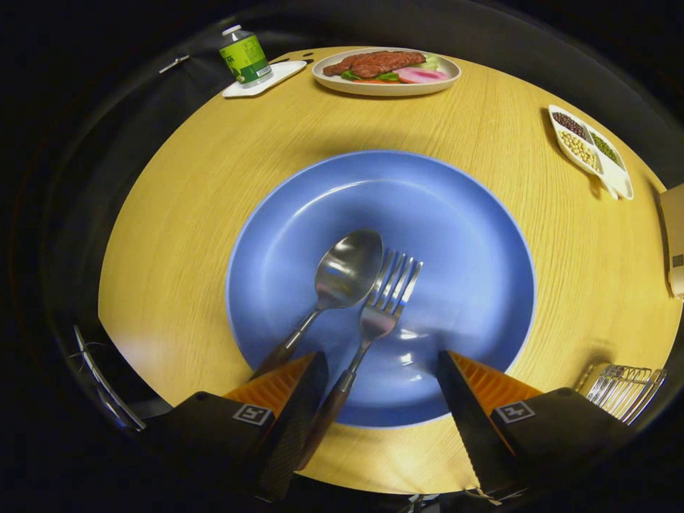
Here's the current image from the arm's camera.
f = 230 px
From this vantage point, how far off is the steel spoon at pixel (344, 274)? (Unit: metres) 0.153 m
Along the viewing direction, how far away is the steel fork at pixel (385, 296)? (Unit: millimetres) 152 mm
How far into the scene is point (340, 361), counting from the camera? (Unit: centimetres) 14.8 cm
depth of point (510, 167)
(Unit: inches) 6.6 in
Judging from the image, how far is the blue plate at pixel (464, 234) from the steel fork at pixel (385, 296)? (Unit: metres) 0.078 m
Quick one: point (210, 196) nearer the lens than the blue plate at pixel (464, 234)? no
